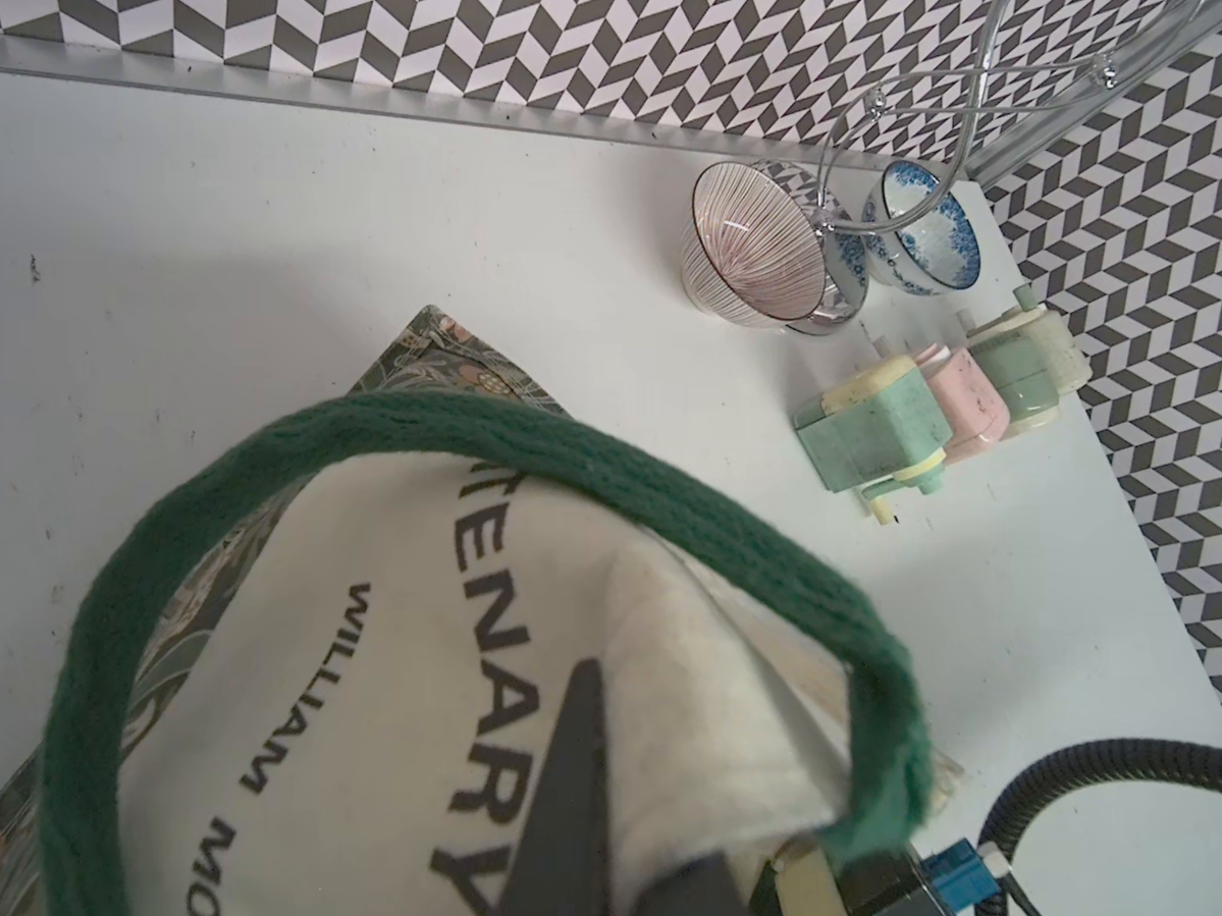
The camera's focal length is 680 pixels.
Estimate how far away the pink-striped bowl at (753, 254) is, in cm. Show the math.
Real size ≈ 10.5 cm
Edge pixels: (692, 237), (822, 256)
Size in the image = √((822 − 692)² + (256 − 237)²) = 131 px
Depth = focal length × real size ÷ size in the image = 680 × 10.5 ÷ 131 = 54.5 cm
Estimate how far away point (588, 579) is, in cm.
9.8
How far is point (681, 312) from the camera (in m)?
0.519
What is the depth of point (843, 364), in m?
0.582
